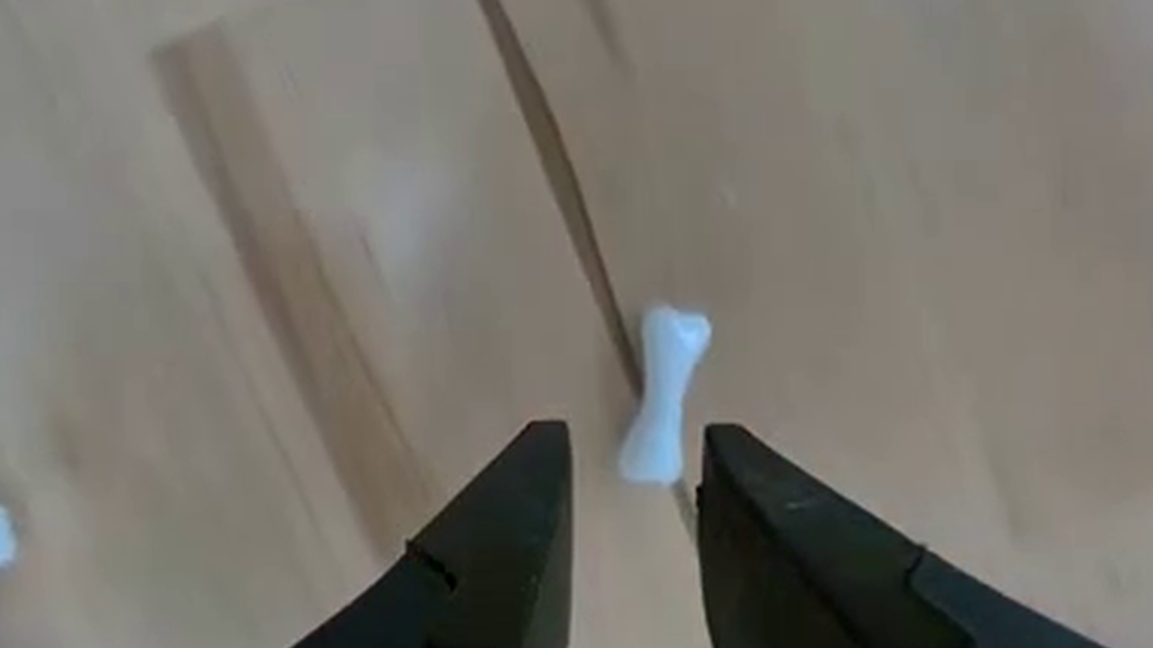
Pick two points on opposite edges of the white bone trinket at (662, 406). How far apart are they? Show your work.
Physical size ≈ 2.6 cm
Edge pixels: (649, 486), (679, 307)
Size in pixels = √((679 - 649)² + (486 - 307)²) = 181 px
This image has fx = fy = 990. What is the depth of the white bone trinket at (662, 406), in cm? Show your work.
Depth = focal length · physical size / size in pixels = 990 · 2.6 / 181 = 14.2 cm
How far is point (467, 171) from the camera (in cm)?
13.3
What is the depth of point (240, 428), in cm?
13.9
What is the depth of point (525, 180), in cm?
13.3
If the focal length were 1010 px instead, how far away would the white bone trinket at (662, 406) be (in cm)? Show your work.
Depth = focal length · physical size / size in pixels = 1010 · 2.6 / 181 = 14.5 cm
